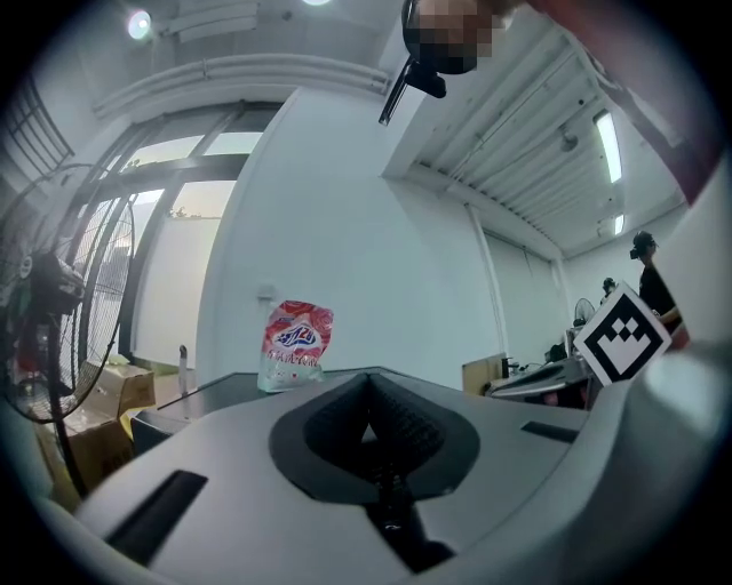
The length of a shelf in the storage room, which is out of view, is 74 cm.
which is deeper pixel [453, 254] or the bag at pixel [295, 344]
Probably pixel [453, 254].
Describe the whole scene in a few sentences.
A fisheye view shows a white-walled room with tall windows, a large fan and cardboard boxes on the left. A red and pale green pouch stands on a dark table beyond the gripper in the foreground. On the right are people in the background and a black and white square marker, with strip lights on the ceiling above.
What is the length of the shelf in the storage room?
The shelf in the storage room is 74 cm long.
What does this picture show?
It shows a gripper's wide-angle view of a printed pouch on a table in a bright room with a fan, windows and people in the background.
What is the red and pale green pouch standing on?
A dark table.
